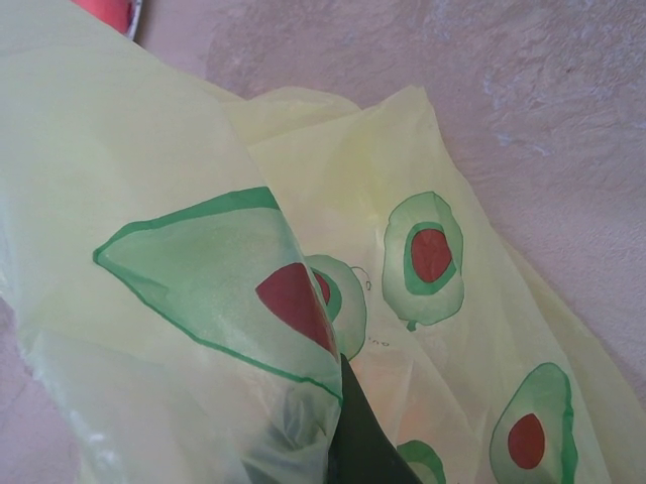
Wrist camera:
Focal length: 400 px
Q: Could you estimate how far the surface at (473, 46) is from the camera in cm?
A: 20.0
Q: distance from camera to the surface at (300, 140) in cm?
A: 21.2
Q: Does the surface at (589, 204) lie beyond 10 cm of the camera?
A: yes
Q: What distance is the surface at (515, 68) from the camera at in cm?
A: 19.0
